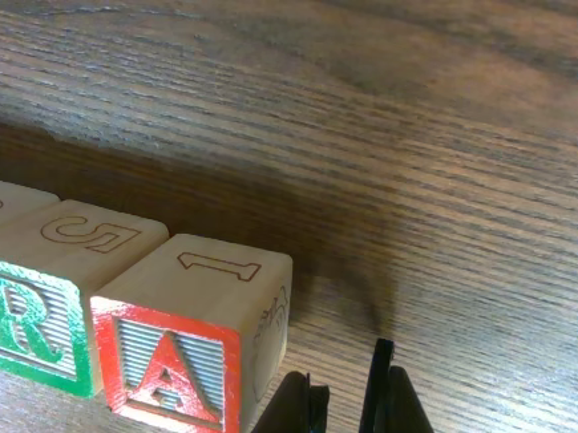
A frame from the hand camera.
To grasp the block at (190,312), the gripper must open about 4.1cm.
